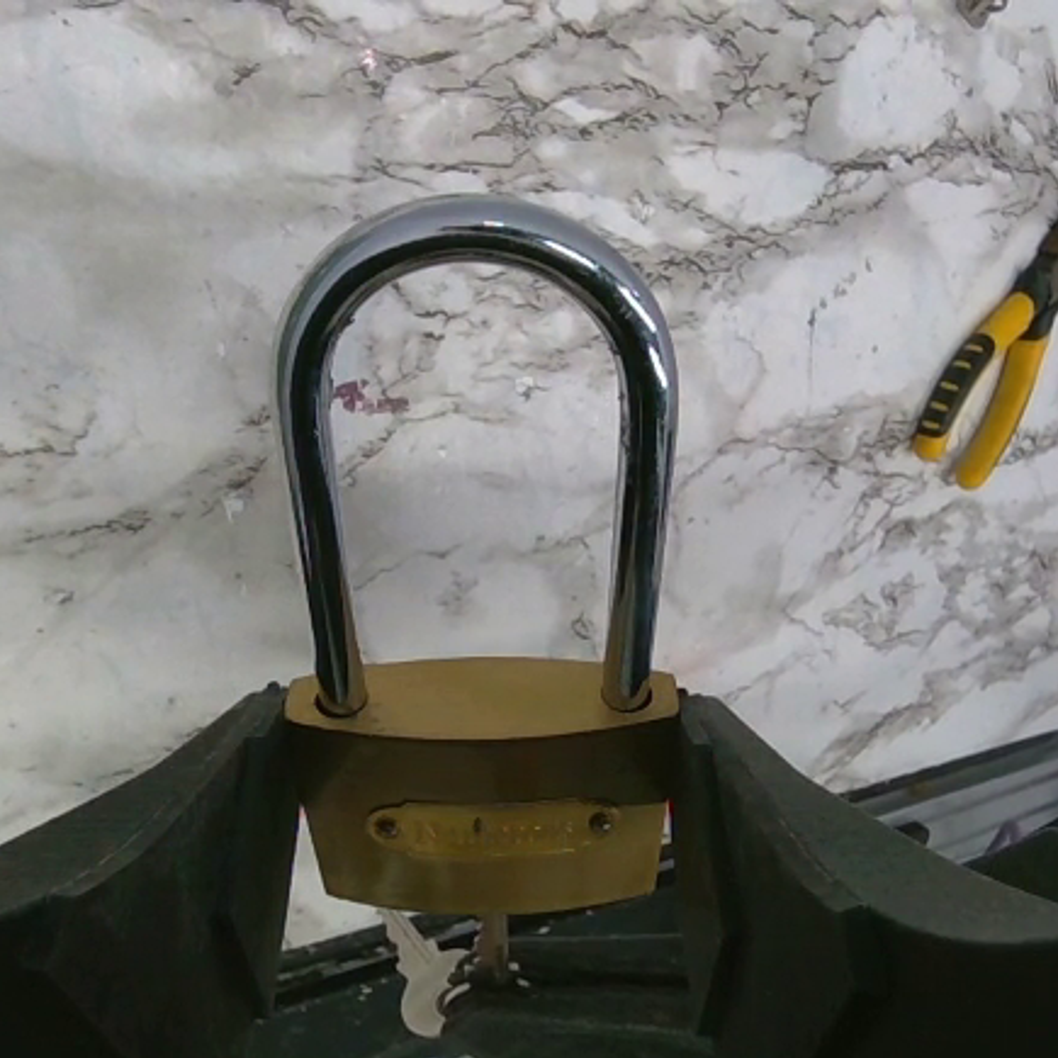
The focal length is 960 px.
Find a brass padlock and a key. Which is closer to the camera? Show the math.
Brass padlock: at (482, 784), depth ≈ 13.8 cm
Key: at (429, 966), depth ≈ 19.8 cm
Depths: 13.8 < 19.8
Answer: brass padlock
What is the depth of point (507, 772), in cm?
13.7
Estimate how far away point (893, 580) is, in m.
0.48
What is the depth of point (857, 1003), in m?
0.06
